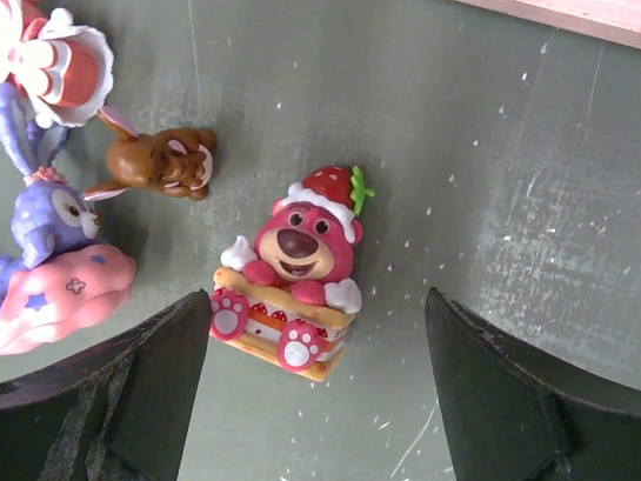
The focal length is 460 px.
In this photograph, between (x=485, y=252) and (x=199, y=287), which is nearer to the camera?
(x=485, y=252)

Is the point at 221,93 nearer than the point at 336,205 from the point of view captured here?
No

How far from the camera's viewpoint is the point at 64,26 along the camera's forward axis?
0.168 m

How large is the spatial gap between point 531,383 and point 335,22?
14.5cm

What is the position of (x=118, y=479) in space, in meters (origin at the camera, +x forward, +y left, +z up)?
(0.084, 0.037, -0.043)

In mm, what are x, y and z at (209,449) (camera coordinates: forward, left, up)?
(220, 53, -100)

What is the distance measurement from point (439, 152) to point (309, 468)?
151 millimetres

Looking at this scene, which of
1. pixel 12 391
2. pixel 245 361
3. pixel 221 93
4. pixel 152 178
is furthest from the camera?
pixel 245 361

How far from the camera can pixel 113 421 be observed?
8.1 centimetres

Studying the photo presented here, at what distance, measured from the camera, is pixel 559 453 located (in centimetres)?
6.4

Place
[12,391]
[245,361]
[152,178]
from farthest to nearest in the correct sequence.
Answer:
[245,361], [152,178], [12,391]

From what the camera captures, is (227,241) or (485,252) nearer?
(485,252)

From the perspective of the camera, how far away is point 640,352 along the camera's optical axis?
0.171 metres

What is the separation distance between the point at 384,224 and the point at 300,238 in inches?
1.65

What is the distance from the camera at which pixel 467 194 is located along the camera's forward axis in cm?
17.3

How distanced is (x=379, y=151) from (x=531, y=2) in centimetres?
6.9

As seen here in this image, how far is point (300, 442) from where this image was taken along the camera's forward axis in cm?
20.9

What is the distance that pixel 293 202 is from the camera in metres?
0.167

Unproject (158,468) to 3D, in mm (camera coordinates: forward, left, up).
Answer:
(103, 36, -51)

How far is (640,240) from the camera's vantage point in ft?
0.537

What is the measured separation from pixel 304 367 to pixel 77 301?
0.084 m

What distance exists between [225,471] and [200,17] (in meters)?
0.202

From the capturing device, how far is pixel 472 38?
0.162 meters
